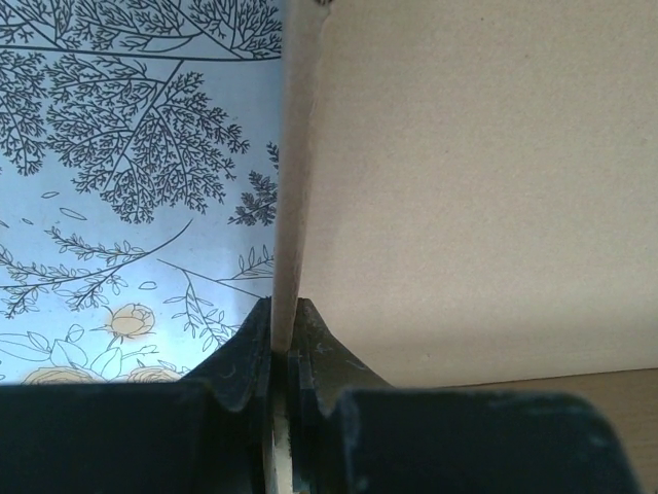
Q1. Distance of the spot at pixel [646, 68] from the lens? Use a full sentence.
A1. The depth of the spot at pixel [646, 68] is 14.7cm.

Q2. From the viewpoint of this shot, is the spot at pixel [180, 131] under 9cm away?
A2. No

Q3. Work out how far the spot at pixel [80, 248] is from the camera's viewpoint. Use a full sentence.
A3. Along the camera's viewing axis, the spot at pixel [80, 248] is 15.6cm out.

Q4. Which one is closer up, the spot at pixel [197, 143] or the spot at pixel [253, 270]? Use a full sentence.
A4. Of the spot at pixel [197, 143] and the spot at pixel [253, 270], the lower depth value goes to the spot at pixel [197, 143].

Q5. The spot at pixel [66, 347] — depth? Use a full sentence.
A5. Measured from the camera, the spot at pixel [66, 347] is 17.8cm away.

